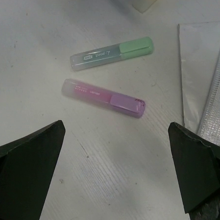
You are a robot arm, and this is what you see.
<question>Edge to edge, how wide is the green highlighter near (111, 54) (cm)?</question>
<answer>2.4</answer>
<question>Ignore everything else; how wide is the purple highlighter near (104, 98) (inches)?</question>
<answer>0.8</answer>
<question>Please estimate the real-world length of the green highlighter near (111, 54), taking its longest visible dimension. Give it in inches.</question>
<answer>4.7</answer>
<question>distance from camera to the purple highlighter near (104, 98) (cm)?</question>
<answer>25.5</answer>
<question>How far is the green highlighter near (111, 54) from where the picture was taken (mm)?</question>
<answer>265</answer>
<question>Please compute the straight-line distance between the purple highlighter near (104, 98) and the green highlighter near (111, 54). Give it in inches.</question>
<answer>2.5</answer>
